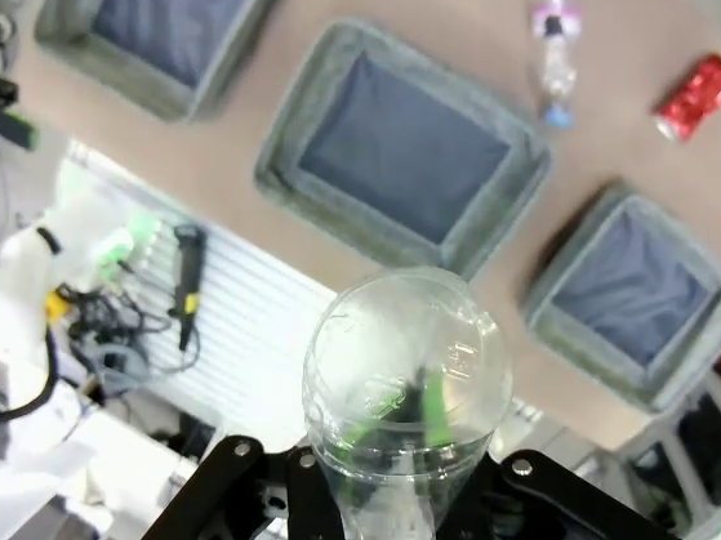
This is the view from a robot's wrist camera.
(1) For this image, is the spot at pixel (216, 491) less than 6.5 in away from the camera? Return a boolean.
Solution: true
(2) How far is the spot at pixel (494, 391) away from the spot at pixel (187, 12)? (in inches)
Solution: 23.5 in
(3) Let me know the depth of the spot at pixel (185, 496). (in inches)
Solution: 3.6 in
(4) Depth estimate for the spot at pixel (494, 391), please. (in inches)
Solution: 3.9 in
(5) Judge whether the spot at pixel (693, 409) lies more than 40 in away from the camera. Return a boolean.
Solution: true
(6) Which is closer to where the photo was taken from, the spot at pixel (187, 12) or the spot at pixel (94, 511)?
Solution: the spot at pixel (187, 12)
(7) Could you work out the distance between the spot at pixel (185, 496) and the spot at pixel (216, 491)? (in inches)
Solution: 0.3 in
